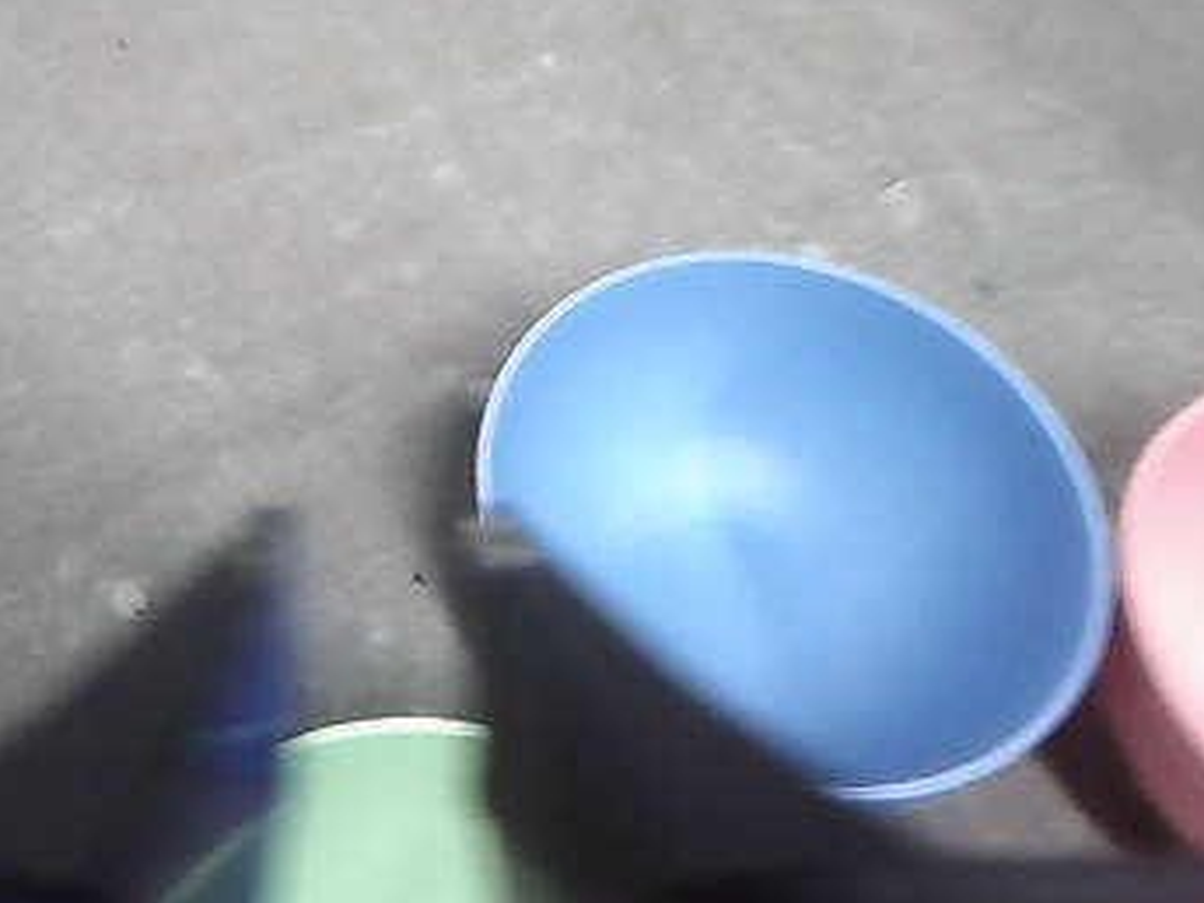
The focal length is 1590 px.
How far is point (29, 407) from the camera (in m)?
0.483
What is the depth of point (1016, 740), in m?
0.344
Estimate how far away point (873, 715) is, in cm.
40.1
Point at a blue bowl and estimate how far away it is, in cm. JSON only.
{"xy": [785, 470], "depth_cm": 45.8}
